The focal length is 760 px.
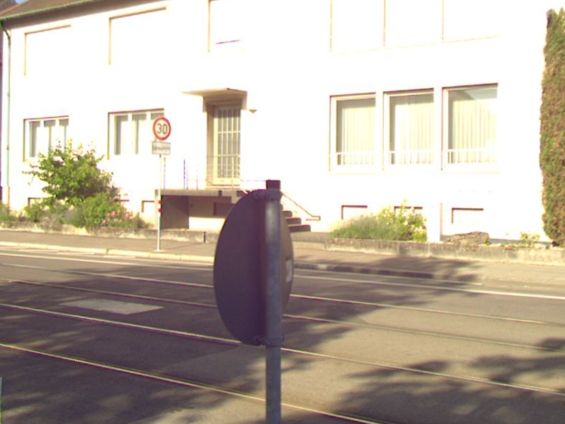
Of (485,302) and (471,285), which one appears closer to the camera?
(485,302)

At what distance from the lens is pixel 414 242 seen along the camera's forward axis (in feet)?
55.3

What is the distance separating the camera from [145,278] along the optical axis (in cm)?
1180

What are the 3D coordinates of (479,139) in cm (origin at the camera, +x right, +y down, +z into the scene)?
(472, -169, 1858)

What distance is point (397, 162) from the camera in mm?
19289

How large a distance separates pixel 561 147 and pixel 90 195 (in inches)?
587

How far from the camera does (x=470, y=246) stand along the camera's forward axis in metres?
16.2

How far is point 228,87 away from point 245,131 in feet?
4.60

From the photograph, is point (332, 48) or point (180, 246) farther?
point (332, 48)

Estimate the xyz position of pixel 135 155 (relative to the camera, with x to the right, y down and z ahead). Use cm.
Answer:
(-476, -177, 2436)

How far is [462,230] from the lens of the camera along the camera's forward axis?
18.3 meters

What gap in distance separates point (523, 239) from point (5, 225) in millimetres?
16344

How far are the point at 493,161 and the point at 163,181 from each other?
917 centimetres

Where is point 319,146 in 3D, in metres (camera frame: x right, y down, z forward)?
(0.97, -1.69, 20.37)

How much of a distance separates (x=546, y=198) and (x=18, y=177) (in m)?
19.0

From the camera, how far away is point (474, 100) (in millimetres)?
18639

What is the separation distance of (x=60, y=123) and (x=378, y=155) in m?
13.0

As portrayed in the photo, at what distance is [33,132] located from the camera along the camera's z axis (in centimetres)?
2782

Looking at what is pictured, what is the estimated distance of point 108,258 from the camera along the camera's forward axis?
16231 millimetres

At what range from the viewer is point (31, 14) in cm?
2701

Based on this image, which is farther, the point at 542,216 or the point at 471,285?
the point at 542,216

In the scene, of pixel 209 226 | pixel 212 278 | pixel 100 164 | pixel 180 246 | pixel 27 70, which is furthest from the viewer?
pixel 27 70

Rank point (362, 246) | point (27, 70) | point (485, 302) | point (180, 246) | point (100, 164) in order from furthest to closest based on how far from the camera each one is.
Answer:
point (27, 70) > point (100, 164) > point (180, 246) > point (362, 246) > point (485, 302)
